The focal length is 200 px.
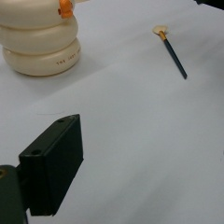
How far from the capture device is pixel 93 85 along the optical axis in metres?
0.274

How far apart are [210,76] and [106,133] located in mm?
188

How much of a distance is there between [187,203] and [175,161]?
41mm

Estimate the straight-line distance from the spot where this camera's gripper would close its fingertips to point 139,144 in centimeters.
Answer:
10.1

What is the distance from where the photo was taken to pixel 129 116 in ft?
0.773

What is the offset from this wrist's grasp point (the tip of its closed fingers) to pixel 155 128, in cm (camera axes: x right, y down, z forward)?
(2.4, 1.1, 11.1)

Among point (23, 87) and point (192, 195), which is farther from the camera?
point (23, 87)

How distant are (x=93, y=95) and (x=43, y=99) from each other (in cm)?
5.9

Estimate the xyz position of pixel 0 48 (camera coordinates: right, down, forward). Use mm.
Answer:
(-170, -99, 335)

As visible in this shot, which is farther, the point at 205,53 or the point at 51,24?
the point at 205,53

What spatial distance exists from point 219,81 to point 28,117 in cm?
26.0

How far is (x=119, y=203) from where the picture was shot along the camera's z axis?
0.167 meters

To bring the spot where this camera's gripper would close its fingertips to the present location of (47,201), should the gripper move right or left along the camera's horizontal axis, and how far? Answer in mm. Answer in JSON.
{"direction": "left", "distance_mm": 46}

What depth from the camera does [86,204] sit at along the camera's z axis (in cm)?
16.8

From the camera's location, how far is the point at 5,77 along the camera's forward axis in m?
0.282

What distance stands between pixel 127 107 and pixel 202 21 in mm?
330

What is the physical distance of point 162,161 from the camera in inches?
7.62

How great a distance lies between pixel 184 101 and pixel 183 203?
13.1 centimetres

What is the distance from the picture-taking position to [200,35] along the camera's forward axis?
15.18 inches

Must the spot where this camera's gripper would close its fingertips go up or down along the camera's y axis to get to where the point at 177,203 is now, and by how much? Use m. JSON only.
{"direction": "down", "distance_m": 0.070}

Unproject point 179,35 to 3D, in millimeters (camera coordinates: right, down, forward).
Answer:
(133, -152, 384)

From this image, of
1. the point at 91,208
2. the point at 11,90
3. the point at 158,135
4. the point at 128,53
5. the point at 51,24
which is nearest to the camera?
the point at 91,208

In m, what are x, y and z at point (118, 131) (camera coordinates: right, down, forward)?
(0.007, 0.021, 0.220)

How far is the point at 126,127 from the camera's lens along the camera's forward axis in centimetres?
22.4

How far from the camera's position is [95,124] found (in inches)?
8.94

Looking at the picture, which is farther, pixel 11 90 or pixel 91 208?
pixel 11 90

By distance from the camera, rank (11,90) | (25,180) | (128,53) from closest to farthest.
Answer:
(25,180) → (11,90) → (128,53)
